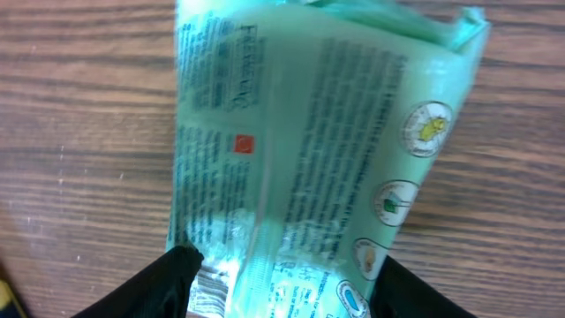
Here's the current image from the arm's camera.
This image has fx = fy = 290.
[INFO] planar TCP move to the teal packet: Right by 0.013 meters / up by 0.057 meters
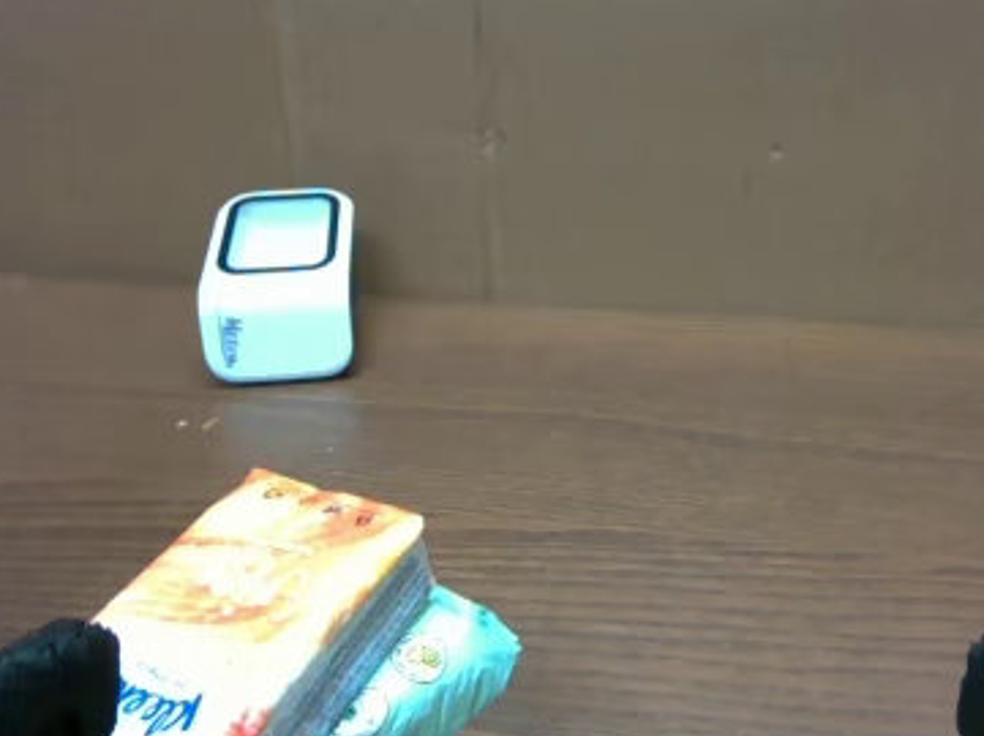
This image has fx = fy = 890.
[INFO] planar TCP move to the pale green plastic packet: Left by 0.022 meters / down by 0.078 meters
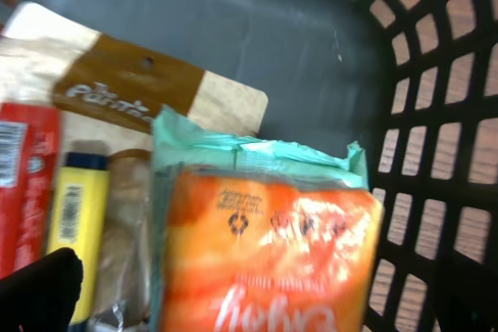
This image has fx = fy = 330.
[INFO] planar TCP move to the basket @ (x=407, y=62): Right by 0.092 meters / up by 0.033 meters
